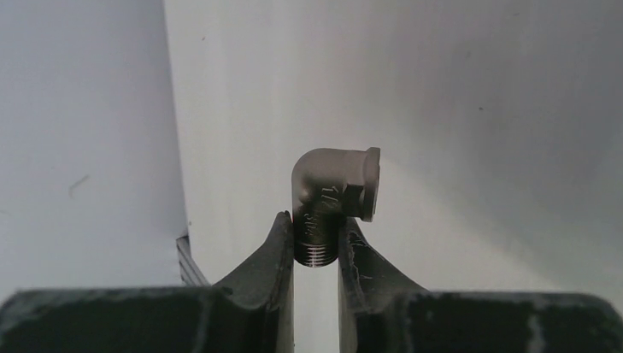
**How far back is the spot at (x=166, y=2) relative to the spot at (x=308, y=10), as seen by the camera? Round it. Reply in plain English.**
Around 20 cm deeper.

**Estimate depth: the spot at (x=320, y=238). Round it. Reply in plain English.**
13 cm from the camera.

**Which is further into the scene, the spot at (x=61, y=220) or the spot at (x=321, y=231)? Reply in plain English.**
The spot at (x=61, y=220) is the farther one.

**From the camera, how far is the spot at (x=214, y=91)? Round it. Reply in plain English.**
Close to 34 cm.

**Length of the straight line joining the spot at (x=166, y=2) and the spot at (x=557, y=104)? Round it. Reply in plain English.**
Best guess: 41 cm.

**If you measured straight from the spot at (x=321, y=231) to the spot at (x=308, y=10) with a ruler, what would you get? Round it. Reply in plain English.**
Just about 13 cm.

